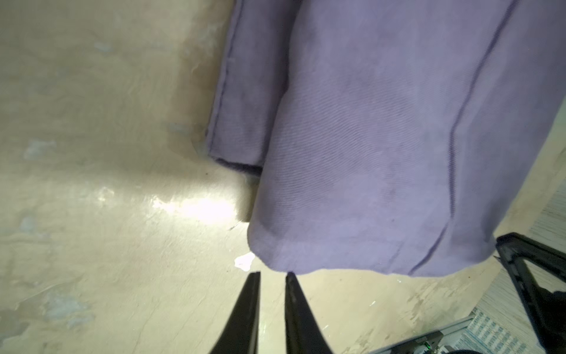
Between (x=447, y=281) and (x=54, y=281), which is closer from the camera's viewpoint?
(x=54, y=281)

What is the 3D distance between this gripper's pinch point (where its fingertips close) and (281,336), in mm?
155

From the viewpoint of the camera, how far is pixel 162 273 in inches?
5.21

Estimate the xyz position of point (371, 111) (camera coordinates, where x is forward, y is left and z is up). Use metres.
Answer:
(0.101, -0.049, 0.029)

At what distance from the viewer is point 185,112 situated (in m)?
0.106

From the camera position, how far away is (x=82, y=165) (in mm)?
98

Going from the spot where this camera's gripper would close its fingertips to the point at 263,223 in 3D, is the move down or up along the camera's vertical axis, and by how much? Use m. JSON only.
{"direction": "up", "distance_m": 0.023}

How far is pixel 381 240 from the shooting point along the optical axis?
14.1 centimetres

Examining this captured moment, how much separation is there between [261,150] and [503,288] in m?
0.849

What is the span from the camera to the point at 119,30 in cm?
8.7

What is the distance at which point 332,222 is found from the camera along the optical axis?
11.5 centimetres

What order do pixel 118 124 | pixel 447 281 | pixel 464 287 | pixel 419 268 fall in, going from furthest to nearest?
pixel 464 287
pixel 447 281
pixel 419 268
pixel 118 124

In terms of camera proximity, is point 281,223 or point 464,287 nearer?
point 281,223

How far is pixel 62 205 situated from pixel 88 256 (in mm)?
32

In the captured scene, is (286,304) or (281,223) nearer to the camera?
(286,304)

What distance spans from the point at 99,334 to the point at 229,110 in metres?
0.161

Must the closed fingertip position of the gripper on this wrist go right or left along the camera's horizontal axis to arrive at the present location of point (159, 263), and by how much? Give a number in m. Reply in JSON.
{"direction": "left", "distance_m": 0.076}

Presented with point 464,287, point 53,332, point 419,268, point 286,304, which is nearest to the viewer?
point 286,304

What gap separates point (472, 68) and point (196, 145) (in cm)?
17.9

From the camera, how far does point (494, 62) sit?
0.129m

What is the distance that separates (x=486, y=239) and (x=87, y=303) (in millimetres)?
335

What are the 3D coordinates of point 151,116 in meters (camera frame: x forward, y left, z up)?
(0.102, 0.063, 0.027)

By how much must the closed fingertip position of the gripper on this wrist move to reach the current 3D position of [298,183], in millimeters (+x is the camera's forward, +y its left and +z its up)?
(6, -12, 45)

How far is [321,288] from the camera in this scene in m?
0.205

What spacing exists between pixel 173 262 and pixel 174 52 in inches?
4.68

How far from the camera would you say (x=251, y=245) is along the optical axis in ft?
0.411

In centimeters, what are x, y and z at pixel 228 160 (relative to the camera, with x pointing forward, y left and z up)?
(11.3, 2.7, 0.7)
